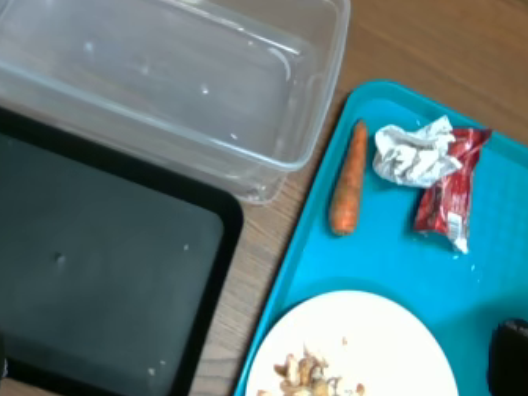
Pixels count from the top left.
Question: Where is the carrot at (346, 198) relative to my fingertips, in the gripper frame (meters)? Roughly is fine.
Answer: right 0.09 / down 0.17 / forward 0.34

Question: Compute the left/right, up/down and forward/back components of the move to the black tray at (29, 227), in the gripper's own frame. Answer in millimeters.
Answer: left 184 / down 166 / forward 286

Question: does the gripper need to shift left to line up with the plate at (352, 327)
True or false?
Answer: False

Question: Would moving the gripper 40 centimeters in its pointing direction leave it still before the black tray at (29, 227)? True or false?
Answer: False

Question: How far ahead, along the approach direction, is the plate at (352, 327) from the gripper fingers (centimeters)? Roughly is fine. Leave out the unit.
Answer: 27

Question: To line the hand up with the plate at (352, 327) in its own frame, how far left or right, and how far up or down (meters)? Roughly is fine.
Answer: right 0.09 / down 0.26

